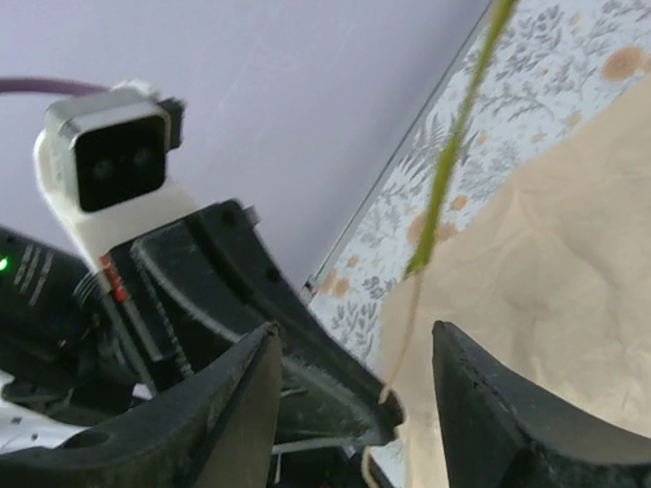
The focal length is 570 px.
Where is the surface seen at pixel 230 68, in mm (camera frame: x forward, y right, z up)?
(734, -119, 223)

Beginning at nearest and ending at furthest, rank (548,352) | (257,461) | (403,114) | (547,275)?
(257,461) → (548,352) → (547,275) → (403,114)

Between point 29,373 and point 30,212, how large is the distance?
1.513 feet

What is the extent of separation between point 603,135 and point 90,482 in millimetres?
553

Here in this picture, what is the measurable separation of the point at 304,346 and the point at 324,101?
0.629m

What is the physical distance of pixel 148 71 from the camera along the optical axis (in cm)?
69.9

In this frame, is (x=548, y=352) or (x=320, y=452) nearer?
(x=548, y=352)

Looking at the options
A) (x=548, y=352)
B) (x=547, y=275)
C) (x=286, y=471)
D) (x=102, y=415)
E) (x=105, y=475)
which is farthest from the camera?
(x=286, y=471)

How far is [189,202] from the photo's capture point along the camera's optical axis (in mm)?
268

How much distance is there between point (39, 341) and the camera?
0.282 metres

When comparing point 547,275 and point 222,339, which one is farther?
point 547,275

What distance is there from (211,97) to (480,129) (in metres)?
0.340

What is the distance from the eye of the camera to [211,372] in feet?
0.357

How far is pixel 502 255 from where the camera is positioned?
53.8 centimetres

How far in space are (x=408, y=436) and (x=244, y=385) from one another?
0.409 metres

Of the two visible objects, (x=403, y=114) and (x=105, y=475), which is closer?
(x=105, y=475)

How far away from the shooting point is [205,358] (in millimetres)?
235

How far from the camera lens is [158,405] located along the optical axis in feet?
0.304

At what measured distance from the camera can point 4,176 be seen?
0.680 meters

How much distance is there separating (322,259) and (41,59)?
0.430 meters

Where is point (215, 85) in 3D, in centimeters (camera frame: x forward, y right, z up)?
(73.4, -13.8, 20.1)

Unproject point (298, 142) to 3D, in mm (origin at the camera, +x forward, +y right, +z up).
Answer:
(805, -37, 142)

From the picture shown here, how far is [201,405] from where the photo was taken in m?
0.090
